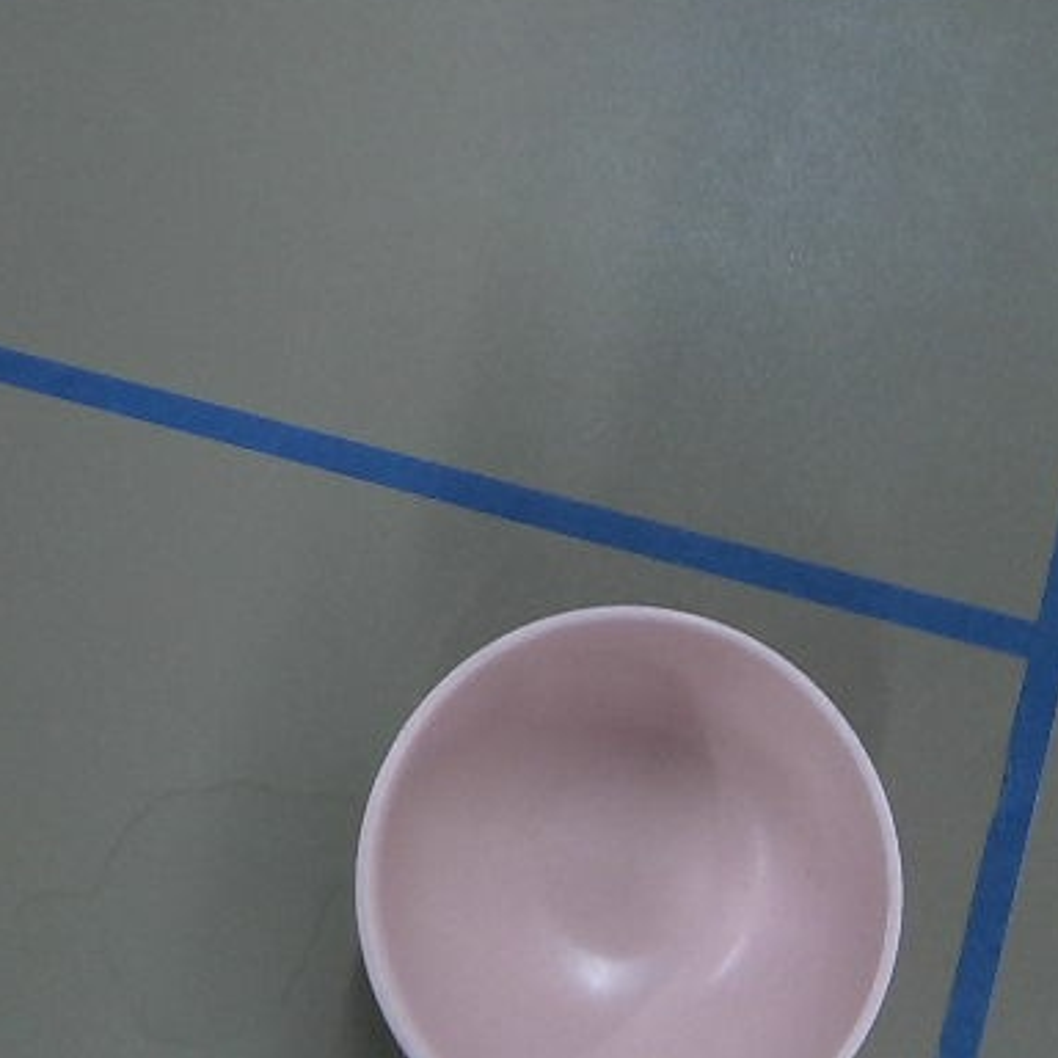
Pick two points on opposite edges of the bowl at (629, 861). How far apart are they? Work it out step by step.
Actual size: about 12.1 cm
Opposite edges: (356, 889), (899, 889)
Size in pixels = 899 - 356 = 543 px
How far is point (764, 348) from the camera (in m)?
0.357
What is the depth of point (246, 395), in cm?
36.5
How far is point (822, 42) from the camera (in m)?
0.369
